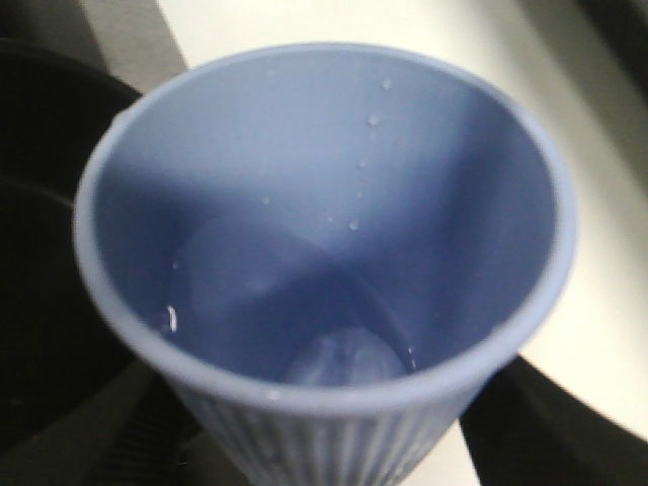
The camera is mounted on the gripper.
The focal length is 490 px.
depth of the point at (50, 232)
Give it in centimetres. Roughly 27.5 cm.
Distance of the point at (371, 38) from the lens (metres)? Roughly 0.406 m.
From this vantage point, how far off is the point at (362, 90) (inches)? Roughly 5.0 in.
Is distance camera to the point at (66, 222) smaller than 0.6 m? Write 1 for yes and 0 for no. 1
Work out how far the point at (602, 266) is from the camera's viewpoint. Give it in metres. Roughly 0.341 m.
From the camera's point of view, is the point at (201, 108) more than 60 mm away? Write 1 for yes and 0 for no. 1
